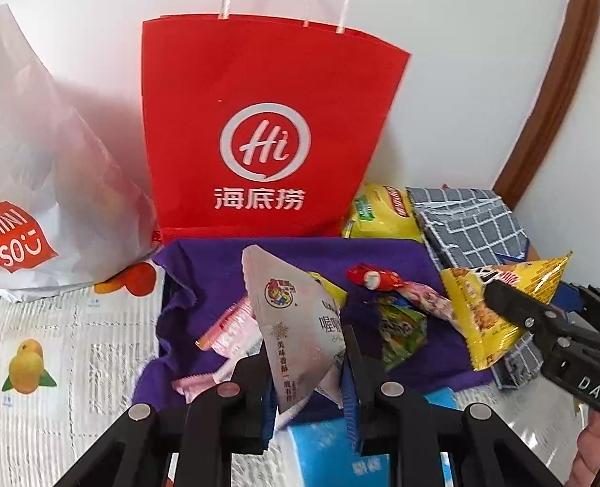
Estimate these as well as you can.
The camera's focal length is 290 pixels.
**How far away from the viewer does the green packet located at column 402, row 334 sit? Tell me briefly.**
Somewhere near 0.274 metres.

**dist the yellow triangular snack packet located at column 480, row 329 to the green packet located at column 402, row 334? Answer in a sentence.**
I'd say 0.134 metres.

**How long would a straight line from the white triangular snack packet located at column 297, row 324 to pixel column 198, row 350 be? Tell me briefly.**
0.216 metres

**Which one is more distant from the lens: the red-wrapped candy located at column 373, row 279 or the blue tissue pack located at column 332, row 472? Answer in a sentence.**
The red-wrapped candy sits farther back.

